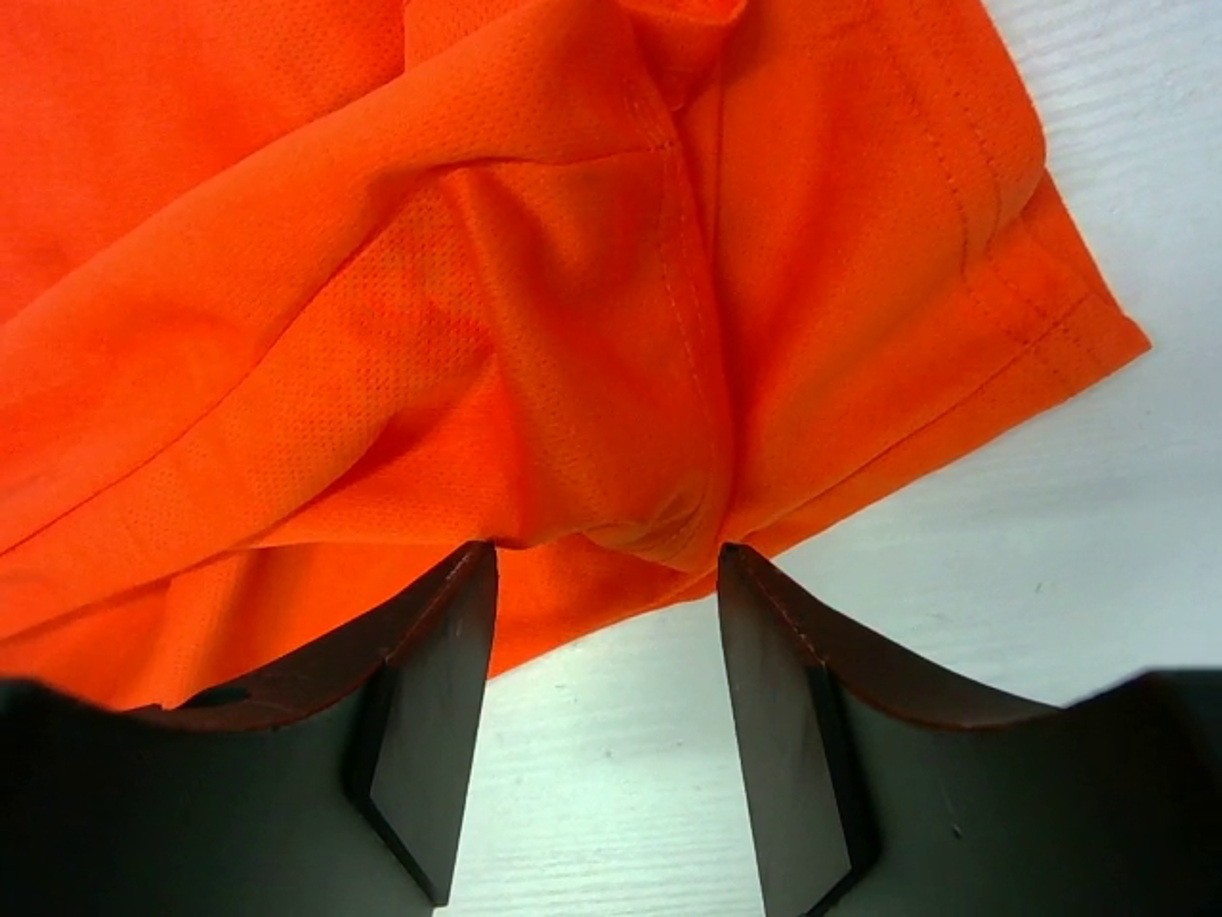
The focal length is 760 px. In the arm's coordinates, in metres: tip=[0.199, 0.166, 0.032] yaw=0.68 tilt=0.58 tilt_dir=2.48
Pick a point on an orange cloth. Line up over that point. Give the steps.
Orange cloth: at (608, 287)
Spot straight below the gripper: (605, 558)
Gap right in the picture ≈ 0.002 m
Gap up in the picture ≈ 0.053 m
Picture right, in the arm's axes = (cos(yaw), sin(yaw)) = (cos(0.68), sin(0.68)) = (0.778, 0.629)
Picture up, in the arm's axes = (-sin(yaw), cos(yaw)) = (-0.629, 0.778)
Move = gap right * picture right + gap up * picture up = 0.002 * (0.778, 0.629) + 0.053 * (-0.629, 0.778) = (-0.032, 0.042) m
Target = tip + move = (0.199, 0.166) + (-0.032, 0.042) = (0.167, 0.208) m
Distance to move = sqrt((-0.032)^2 + 0.042^2) = 0.053 m
Lined up before the move (within 0.02 m)? 0.053 >= 0.02, so no
